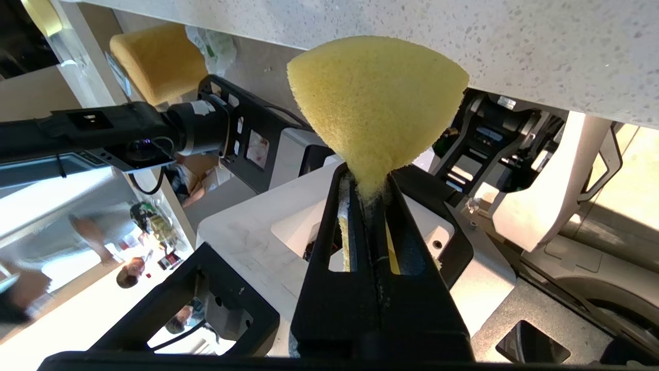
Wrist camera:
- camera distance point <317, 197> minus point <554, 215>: -54.7 cm.
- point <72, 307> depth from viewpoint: 326.4 cm.
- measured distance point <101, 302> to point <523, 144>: 393.3 cm.
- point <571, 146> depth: 79.3 cm.
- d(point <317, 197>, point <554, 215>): 84.2 cm.
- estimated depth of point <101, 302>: 331.4 cm.
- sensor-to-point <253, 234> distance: 29.5 cm.
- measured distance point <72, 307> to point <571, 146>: 420.1 cm.
